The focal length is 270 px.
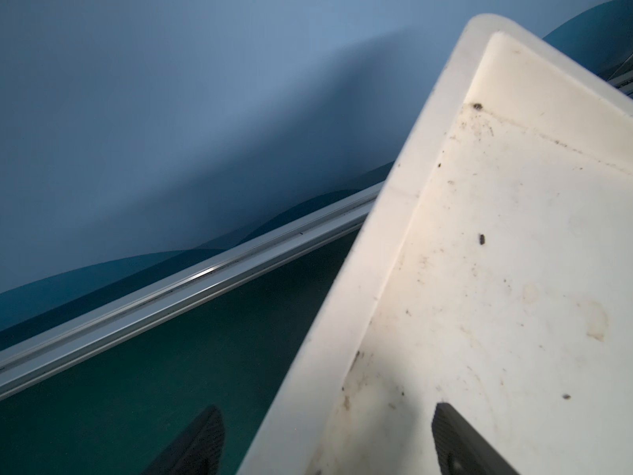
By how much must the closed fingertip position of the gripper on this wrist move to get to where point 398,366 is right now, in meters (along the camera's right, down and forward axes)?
(0.028, -0.007, 0.010)

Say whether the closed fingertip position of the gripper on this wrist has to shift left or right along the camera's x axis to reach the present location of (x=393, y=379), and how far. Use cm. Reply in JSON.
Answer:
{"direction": "right", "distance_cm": 2.5}

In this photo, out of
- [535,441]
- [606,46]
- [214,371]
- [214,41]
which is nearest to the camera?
[535,441]

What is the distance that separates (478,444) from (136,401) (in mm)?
367

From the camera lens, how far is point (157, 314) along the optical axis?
0.972 feet

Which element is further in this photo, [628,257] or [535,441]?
[628,257]

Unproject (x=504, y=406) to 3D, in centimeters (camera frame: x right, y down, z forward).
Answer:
(7.6, 6.4, 10.0)

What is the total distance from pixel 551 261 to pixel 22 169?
31.1cm

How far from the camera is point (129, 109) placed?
18.3 cm

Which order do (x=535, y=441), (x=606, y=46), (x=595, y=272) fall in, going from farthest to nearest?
1. (x=606, y=46)
2. (x=595, y=272)
3. (x=535, y=441)

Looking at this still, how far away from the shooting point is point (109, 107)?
0.579 ft

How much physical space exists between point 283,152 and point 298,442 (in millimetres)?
249

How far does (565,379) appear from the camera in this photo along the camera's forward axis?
4.12 inches

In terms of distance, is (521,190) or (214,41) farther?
(214,41)

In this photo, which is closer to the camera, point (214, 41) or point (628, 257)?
point (628, 257)

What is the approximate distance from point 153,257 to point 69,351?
4.43 inches

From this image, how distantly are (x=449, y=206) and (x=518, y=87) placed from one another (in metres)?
0.077

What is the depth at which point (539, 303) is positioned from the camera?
117 mm

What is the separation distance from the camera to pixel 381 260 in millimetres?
92

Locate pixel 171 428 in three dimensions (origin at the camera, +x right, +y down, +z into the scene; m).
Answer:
(-0.160, 0.199, 0.295)

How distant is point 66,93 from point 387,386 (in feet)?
0.726

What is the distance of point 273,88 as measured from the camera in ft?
0.720

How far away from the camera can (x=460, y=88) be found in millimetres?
123

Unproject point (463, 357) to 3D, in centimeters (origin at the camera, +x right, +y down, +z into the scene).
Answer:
(6.2, 4.7, 10.6)

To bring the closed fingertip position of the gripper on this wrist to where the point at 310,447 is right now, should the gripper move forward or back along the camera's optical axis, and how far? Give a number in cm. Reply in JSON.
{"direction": "back", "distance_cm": 2.2}

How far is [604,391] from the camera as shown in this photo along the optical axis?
0.342 feet

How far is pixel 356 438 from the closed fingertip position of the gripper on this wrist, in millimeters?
17
